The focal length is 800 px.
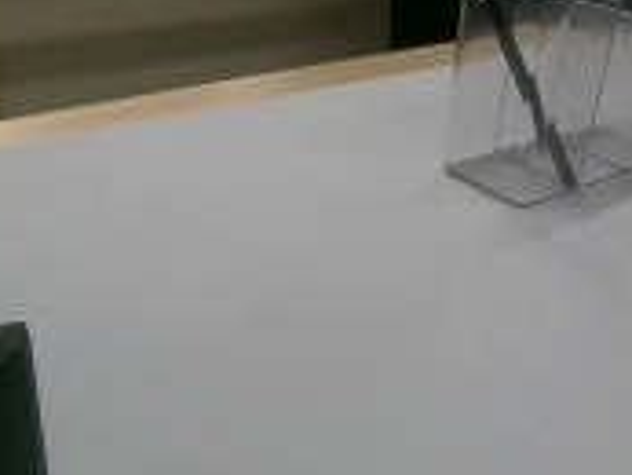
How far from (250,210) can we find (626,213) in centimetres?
18.2

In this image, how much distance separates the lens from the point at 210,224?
36.0cm

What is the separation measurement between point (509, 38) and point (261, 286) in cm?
16.2

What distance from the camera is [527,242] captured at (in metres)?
0.35

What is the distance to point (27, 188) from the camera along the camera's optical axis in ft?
1.27

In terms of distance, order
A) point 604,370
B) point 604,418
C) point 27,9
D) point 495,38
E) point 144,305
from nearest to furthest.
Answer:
point 604,418 < point 604,370 < point 144,305 < point 495,38 < point 27,9

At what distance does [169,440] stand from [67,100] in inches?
55.44

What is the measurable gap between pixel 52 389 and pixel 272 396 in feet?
0.23

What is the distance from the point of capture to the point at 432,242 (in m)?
0.35

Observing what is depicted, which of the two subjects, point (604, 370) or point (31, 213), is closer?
point (604, 370)

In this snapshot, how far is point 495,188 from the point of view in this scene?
1.292ft

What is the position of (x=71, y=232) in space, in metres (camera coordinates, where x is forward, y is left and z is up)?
(0.349, 0.107, 0.002)

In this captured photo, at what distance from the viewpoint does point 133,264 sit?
1.077 ft

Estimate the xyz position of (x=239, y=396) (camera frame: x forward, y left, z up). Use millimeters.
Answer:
(256, 25, -52)

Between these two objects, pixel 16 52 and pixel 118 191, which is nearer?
pixel 118 191

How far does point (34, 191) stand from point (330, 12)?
1.50m

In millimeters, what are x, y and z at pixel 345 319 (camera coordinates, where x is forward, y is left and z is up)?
(298, -11, -31)

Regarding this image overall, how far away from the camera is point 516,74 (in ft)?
1.20

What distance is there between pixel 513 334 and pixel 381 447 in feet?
0.27

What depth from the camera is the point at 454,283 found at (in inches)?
12.72

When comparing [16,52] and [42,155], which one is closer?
[42,155]

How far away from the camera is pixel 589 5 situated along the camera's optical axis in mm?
349

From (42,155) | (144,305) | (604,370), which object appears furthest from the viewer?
(42,155)
